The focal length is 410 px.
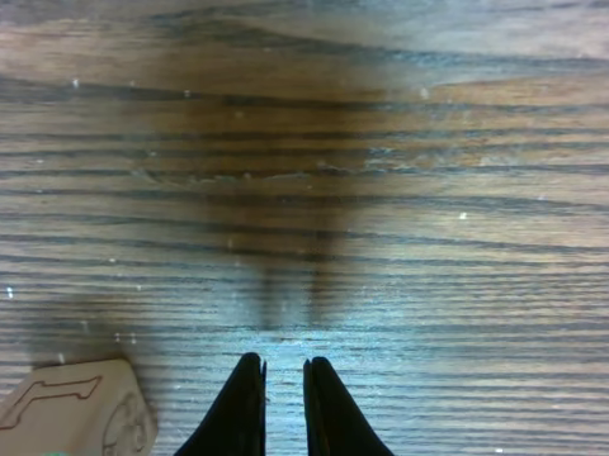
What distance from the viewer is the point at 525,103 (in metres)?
0.089

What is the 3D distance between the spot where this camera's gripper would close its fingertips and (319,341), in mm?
17

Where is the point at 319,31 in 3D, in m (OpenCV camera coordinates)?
(0.003, -0.040, 0.084)

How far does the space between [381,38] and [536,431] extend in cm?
11.7

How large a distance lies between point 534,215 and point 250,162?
0.222ft

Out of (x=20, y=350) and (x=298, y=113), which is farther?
(x=20, y=350)

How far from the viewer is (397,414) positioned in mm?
119

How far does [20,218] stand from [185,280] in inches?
1.68

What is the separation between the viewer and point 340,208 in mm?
97

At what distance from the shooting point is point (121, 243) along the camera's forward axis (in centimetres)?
10.1

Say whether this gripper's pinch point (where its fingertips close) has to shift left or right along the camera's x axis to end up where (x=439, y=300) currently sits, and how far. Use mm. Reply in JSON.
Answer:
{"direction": "right", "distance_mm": 37}

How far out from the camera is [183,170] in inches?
3.70

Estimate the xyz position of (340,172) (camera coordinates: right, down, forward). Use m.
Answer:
(0.008, -0.013, 0.094)

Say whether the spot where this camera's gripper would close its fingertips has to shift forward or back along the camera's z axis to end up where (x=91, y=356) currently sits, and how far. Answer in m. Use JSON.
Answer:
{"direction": "forward", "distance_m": 0.018}

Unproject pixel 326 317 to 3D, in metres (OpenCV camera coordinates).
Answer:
(0.006, 0.023, 0.107)

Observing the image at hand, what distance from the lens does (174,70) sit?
0.284ft

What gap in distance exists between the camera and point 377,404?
0.118 meters

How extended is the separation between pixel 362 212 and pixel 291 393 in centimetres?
5.7

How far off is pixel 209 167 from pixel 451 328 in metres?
0.074

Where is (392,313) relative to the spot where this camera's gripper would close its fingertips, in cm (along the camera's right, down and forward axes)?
(2.5, -1.2, 1.2)

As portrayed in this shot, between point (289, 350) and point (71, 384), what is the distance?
0.188 ft

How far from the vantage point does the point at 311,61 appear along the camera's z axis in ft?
0.281

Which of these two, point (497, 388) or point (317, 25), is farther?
point (497, 388)

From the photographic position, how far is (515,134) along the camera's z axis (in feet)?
0.298
